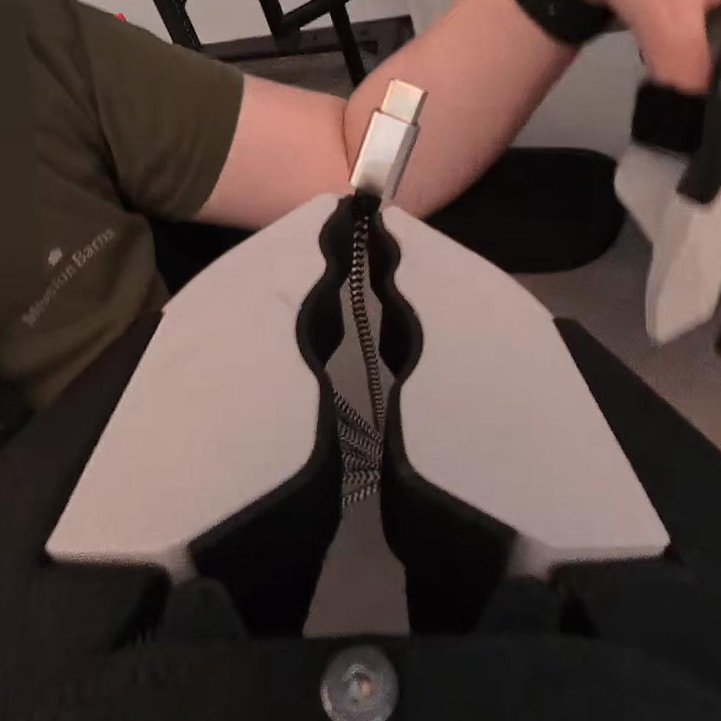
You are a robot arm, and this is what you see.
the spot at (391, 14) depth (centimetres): 278.3
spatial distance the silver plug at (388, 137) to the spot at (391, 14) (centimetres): 311.7
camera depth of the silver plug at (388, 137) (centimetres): 12.1
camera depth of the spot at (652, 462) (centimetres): 7.6
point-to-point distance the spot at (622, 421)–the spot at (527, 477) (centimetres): 1.6
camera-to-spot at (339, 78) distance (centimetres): 261.1
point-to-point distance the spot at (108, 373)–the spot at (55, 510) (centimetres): 2.1
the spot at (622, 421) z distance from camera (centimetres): 8.1
